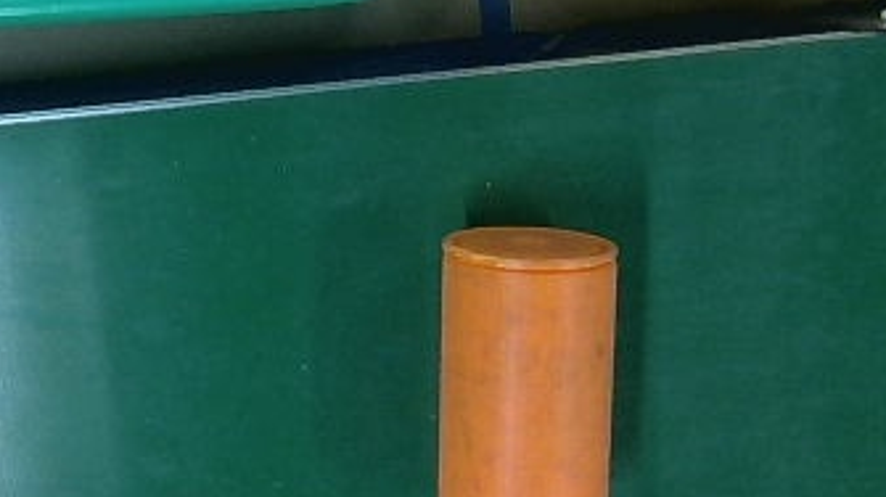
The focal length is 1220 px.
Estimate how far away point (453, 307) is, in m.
0.323
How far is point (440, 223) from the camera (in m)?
0.343
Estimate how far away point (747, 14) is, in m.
0.401
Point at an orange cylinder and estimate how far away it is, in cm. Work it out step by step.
Pixel: (527, 289)
Endpoints: (442, 394), (611, 398)
Size in the image = √((611 − 442)² + (398 − 394)²) = 169 px
Physical size ≈ 4.4 cm
Depth = focal length × physical size ÷ size in the image = 1220 × 4.4 ÷ 169 = 31.8 cm
